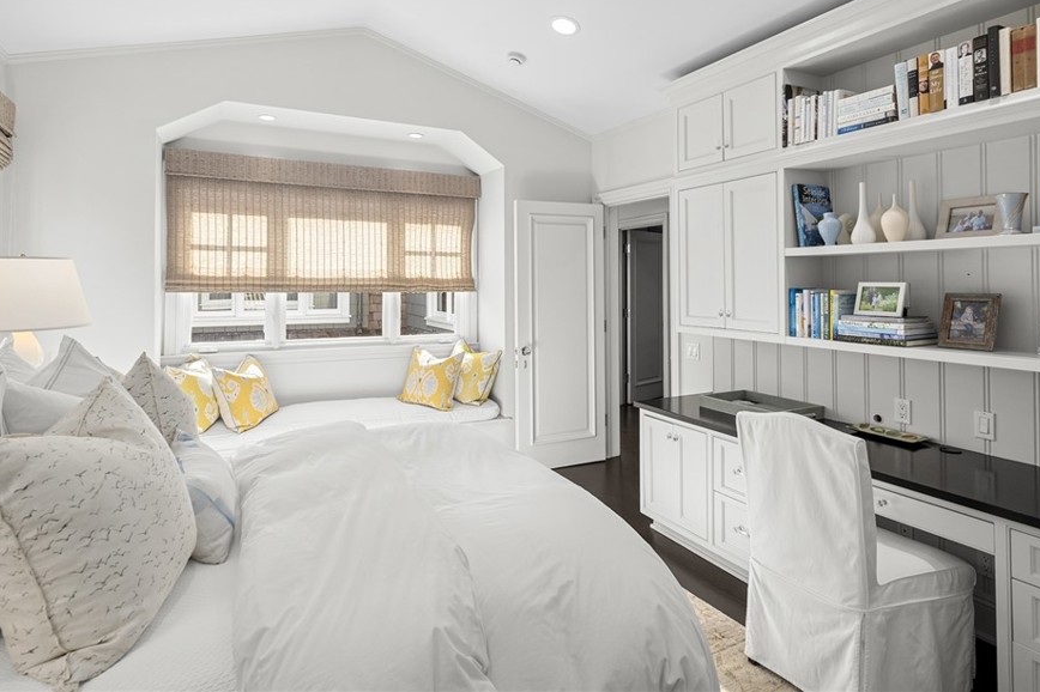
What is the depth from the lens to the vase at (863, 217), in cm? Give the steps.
Opposite edges: (860, 181), (866, 244)
Actual size across the line of sight ≈ 29.4 cm
Size in the image = √((866 - 860)² + (244 - 181)²) = 63 px
Focal length ≈ 540 px
Distance from the camera = focal length × actual size / size in the image = 540 × 29.4 / 63 = 252.0 cm
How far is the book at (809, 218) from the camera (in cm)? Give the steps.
Opposite edges: (810, 183), (816, 246)
Actual size across the line of sight ≈ 31.7 cm
Size in the image = √((816 - 810)² + (246 - 183)²) = 63 px
Distance from the camera = focal length × actual size / size in the image = 540 × 31.7 / 63 = 271.7 cm
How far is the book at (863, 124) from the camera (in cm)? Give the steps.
Opposite edges: (837, 131), (897, 118)
Actual size across the line of sight ≈ 27.5 cm
Size in the image = √((897 - 837)² + (131 - 118)²) = 61 px
Distance from the camera = focal length × actual size / size in the image = 540 × 27.5 / 61 = 243.4 cm
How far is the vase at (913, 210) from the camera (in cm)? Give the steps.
Opposite edges: (913, 180), (913, 241)
Actual size across the line of sight ≈ 27.3 cm
Size in the image = 241 - 180 = 61 px
Distance from the camera = focal length × actual size / size in the image = 540 × 27.3 / 61 = 241.7 cm
